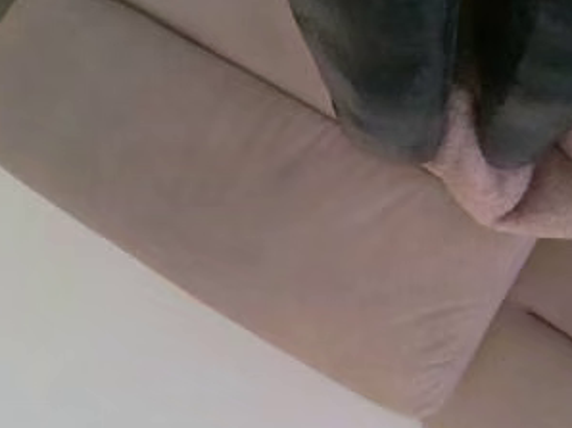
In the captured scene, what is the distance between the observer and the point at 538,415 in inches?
33.27

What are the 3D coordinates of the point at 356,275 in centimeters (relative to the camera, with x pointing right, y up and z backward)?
(6.3, -5.5, -68.3)

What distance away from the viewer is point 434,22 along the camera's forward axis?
0.211 ft

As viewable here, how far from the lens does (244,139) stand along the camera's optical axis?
71.1 cm

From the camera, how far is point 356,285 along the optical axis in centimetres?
68.3

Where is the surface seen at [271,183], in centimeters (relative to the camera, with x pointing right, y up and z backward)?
(-1.2, 2.8, -70.4)

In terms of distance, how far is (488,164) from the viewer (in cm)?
8.5

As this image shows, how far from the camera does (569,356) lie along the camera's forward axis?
84.7 cm

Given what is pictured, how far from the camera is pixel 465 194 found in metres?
0.092

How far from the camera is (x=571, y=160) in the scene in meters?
0.095

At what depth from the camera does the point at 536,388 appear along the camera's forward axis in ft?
2.785
